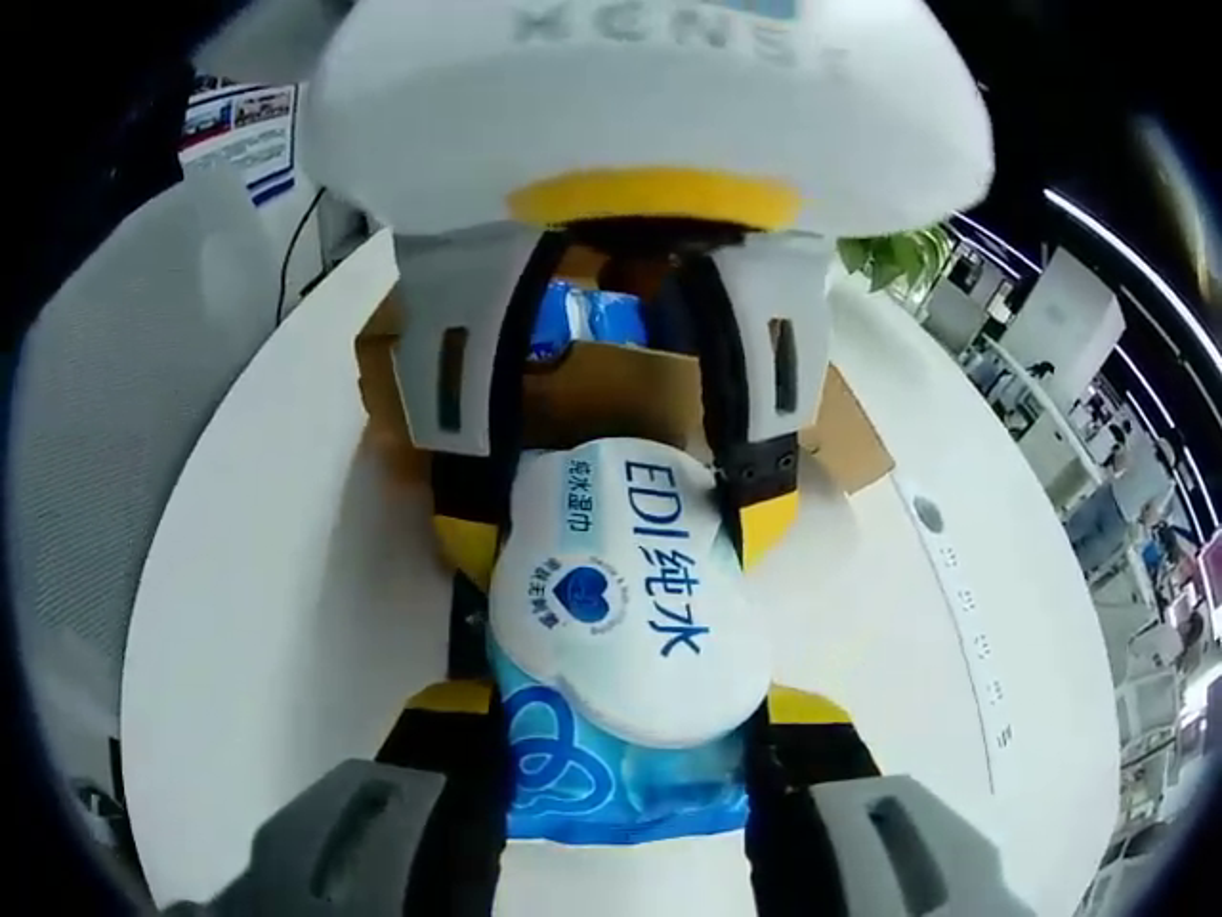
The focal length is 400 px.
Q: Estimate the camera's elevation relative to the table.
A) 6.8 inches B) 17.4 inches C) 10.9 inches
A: A) 6.8 inches
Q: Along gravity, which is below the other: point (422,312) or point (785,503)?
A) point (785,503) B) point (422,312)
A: A) point (785,503)
